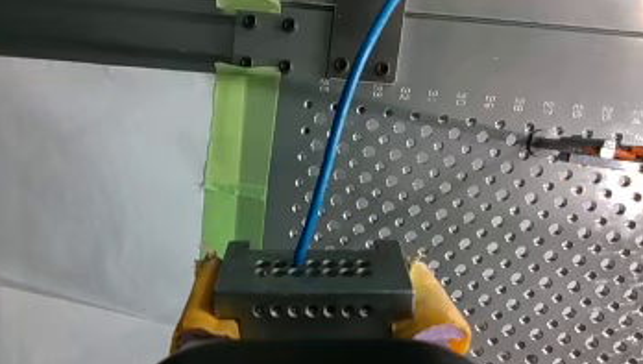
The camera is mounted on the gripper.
Judging by eye, pixel <237, 102> is 429 millimetres from the camera.
From pixel <509, 111> to pixel <629, 104> it is 80 millimetres.
The camera depth at pixel <509, 111> is 407 millimetres.
